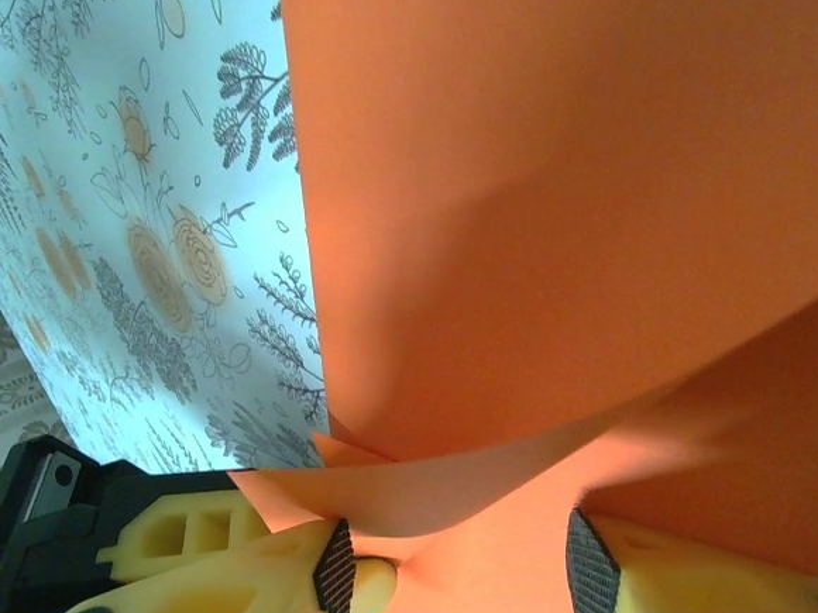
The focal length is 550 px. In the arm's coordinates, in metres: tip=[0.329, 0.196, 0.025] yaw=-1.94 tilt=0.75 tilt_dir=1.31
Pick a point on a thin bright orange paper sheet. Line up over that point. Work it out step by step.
Thin bright orange paper sheet: pixel (587, 202)
Where the gripper would land: (502, 504)
Offset right in the image ≈ 0.010 m
Offset up in the image ≈ 0.057 m
Image right, in the arm's axes = (cos(yaw), sin(yaw)) = (cos(-1.94), sin(-1.94)) = (-0.361, -0.933)
Image up, in the arm's axes = (-sin(yaw), cos(yaw)) = (0.933, -0.361)
Move = offset right * image right + offset up * image up = 0.010 * (-0.361, -0.933) + 0.057 * (0.933, -0.361) = (0.050, -0.030) m
Goal = tip + move = (0.329, 0.196) + (0.050, -0.030) = (0.379, 0.166) m
Length of the move = sqrt(0.050^2 + (-0.030)^2) = 0.058 m
Already lined up (within 0.02 m)? 0.058 >= 0.02, so no
